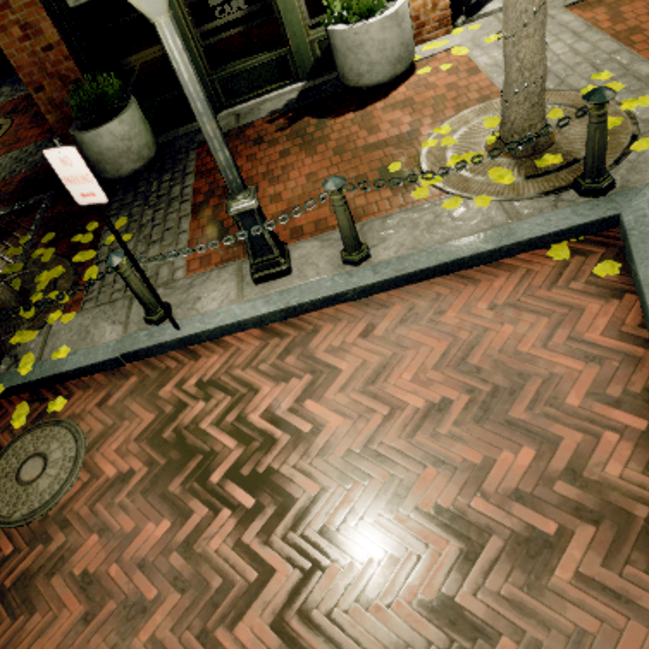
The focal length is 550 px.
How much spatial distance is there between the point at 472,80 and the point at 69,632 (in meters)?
6.83

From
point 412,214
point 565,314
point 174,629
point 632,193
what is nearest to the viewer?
point 174,629

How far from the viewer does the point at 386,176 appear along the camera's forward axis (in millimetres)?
5907

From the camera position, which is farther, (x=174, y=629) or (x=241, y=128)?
(x=241, y=128)

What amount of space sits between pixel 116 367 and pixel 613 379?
160 inches

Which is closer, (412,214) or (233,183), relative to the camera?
(233,183)

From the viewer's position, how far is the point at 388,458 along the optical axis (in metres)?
3.86

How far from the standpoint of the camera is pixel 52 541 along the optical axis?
401cm

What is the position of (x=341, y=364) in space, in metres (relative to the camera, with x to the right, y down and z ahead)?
(0.11, 0.31, 4.50)

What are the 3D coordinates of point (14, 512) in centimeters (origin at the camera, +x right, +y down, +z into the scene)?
(-257, 155, 427)

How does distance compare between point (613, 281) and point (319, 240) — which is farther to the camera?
point (319, 240)

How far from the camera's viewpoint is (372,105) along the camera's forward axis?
705 cm

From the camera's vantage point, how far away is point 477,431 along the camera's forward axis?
3.85m

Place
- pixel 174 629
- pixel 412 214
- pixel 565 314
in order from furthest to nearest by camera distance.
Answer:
pixel 412 214
pixel 565 314
pixel 174 629

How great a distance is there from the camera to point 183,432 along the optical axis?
442 cm

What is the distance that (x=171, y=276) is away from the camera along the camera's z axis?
5.69 m

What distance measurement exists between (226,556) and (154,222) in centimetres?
430

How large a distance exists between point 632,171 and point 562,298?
55.8 inches

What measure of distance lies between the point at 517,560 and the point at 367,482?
95 centimetres

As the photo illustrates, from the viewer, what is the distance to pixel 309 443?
4.08 m

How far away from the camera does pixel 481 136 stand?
231 inches

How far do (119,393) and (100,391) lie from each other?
0.23 metres

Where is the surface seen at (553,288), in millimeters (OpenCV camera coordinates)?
(1691, -286, 4500)
